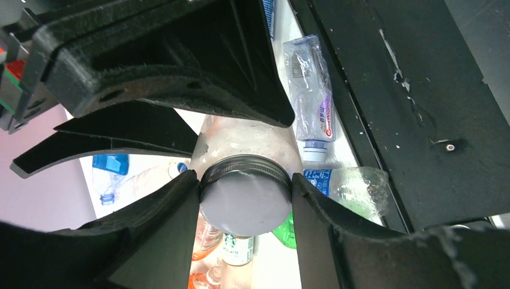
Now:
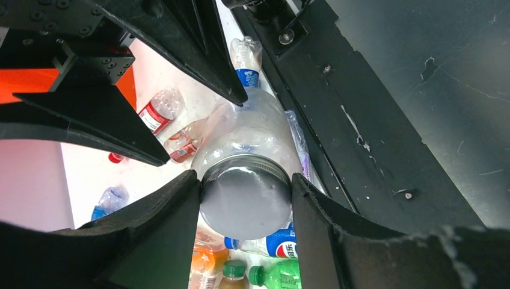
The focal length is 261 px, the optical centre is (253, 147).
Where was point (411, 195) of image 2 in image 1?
[453, 147]
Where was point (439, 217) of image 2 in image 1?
[485, 174]
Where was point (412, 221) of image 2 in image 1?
[448, 177]
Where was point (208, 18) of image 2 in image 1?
moved
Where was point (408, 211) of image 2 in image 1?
[446, 165]
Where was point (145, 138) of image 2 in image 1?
moved
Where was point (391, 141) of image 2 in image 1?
[440, 79]
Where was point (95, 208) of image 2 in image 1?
hidden
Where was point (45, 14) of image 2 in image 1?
moved
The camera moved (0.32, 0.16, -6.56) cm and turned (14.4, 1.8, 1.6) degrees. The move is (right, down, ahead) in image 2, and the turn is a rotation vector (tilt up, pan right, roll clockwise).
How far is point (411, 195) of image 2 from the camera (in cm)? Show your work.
In image 1: (453, 147)
Lens distortion: small
With the camera's turn undone = (453, 147) rotated by (-14.4, -1.8, -1.6) degrees = (447, 208)
Shift in x = 447 − 411 = 36 px
Pixels from centre = 447 − 253 = 194 px
Depth = (focal length × move right − pixels from centre × move ahead) ÷ shift = (261 × 0.32 − 194 × (-6.56)) ÷ 36 = (83.52 − (-1272.64)) ÷ 36 = 1356.16 ÷ 36 = 37.7 cm
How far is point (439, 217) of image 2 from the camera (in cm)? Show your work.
In image 1: (485, 174)
Lens distortion: small
With the camera's turn undone = (485, 174) rotated by (-14.4, -1.8, -1.6) degrees = (485, 235)
Shift in x = 485 − 439 = 46 px
Pixels from centre = 485 − 253 = 232 px
Depth = (focal length × move right − pixels from centre × move ahead) ÷ shift = (261 × 0.32 − 232 × (-6.56)) ÷ 46 = (83.52 − (-1521.92)) ÷ 46 = 1605.44 ÷ 46 = 34.9 cm
